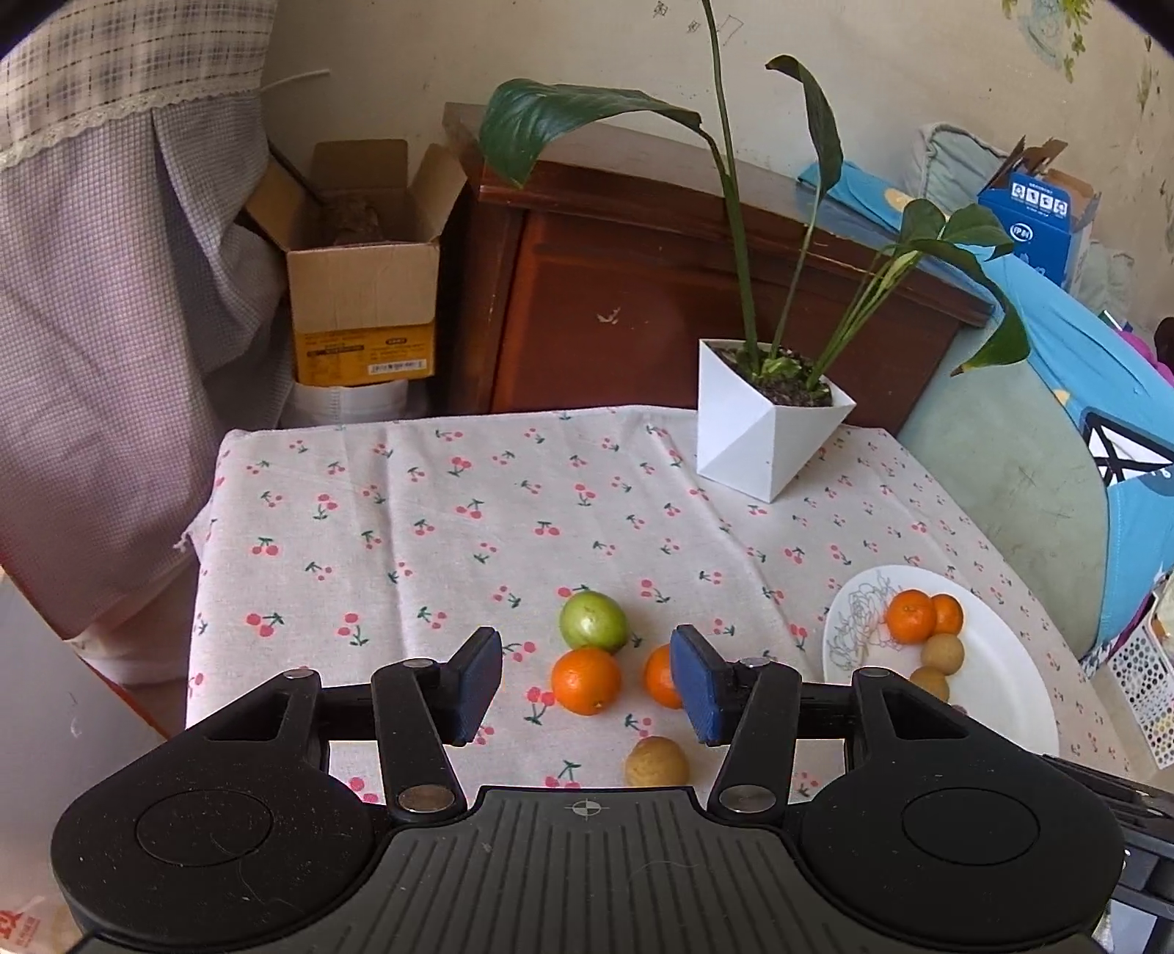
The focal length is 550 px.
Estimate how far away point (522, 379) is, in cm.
35.9
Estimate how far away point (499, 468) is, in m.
0.332
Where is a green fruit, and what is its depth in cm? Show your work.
Position in the image: (593, 621)
Edge pixels: (559, 617), (627, 624)
Apparent size = √((627 − 559)² + (624 − 617)²) = 68 px
Real size ≈ 3.0 cm
Depth = focal length × real size ÷ apparent size = 550 × 3.0 ÷ 68 = 24.3 cm
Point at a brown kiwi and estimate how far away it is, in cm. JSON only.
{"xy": [656, 762], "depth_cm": 19.5}
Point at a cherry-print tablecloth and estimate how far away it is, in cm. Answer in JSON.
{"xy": [440, 543], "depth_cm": 27.8}
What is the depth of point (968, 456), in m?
0.469
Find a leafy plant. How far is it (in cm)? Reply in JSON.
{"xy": [770, 433], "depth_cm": 32.2}
